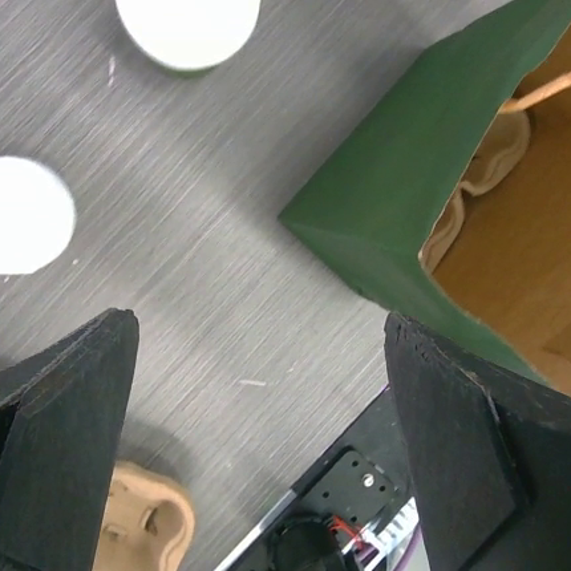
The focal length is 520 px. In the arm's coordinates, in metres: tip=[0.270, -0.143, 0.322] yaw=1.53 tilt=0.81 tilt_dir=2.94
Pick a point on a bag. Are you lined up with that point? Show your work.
Bag: pixel (533, 235)
Going straight down, the gripper lands at: (203, 249)
Offset right in the picture ≈ 0.220 m
Offset up in the picture ≈ 0.015 m
Picture right, in the arm's axes = (cos(yaw), sin(yaw)) = (cos(1.53), sin(1.53)) = (0.041, 0.999)
Picture up, in the arm's axes = (-sin(yaw), cos(yaw)) = (-0.999, 0.041)
Move = offset right · picture right + offset up · picture up = 0.220 · (0.041, 0.999) + 0.015 · (-0.999, 0.041) = (-0.006, 0.220) m
Goal = tip + move = (0.270, -0.143) + (-0.006, 0.220) = (0.264, 0.077) m
Length of the move = √((-0.006)² + 0.220²) = 0.220 m
Lined up (within 0.02 m)? 0.220 ≥ 0.02, so no
